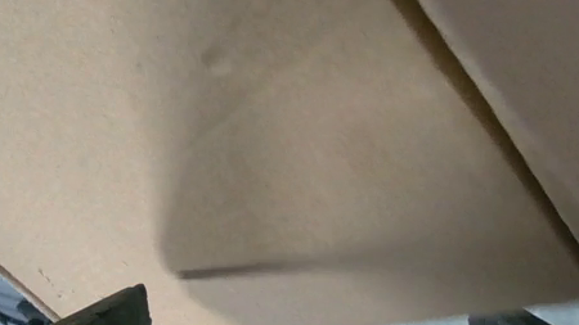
- How far are the gripper fingertips from the box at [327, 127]?
a. 4 cm
b. 7 cm
c. 13 cm
- b
